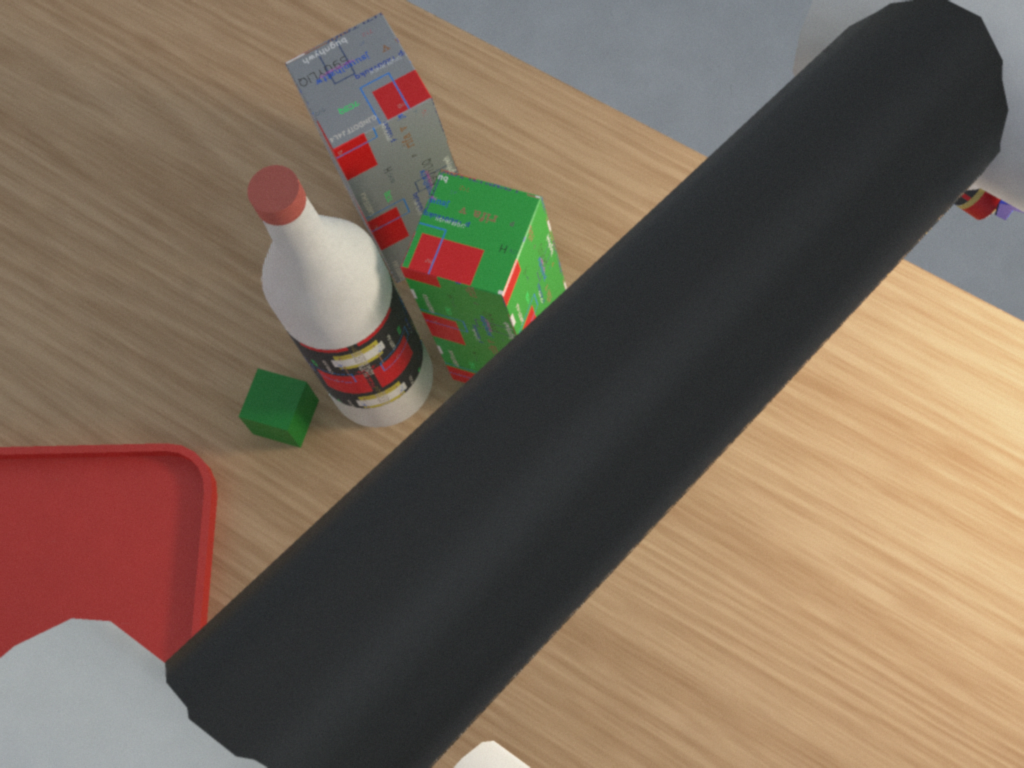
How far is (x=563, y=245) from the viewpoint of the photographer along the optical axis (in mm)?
1315

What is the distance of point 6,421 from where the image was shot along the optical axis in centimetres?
132.7

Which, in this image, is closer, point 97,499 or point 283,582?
point 283,582

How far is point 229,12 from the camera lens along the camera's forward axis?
1427 millimetres

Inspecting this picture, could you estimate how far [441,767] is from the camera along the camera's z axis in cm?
119.3

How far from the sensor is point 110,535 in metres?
1.280

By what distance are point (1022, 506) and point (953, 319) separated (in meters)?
0.141

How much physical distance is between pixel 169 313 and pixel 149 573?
200 mm

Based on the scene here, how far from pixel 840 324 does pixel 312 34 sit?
0.864 meters

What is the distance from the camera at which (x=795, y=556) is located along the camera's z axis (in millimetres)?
1211

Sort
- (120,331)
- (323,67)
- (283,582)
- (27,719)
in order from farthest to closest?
(120,331), (323,67), (283,582), (27,719)

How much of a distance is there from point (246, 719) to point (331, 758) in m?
0.025

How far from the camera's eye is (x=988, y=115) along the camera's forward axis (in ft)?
2.157

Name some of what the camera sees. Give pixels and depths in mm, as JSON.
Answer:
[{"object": "bottle", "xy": [339, 305], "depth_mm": 1102}]

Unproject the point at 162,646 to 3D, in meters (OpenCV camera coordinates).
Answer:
(-0.241, 0.181, 1.246)

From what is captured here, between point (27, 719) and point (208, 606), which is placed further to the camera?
point (208, 606)

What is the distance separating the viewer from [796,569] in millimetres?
1207

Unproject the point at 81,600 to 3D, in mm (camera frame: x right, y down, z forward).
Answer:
(-302, 152, 1266)
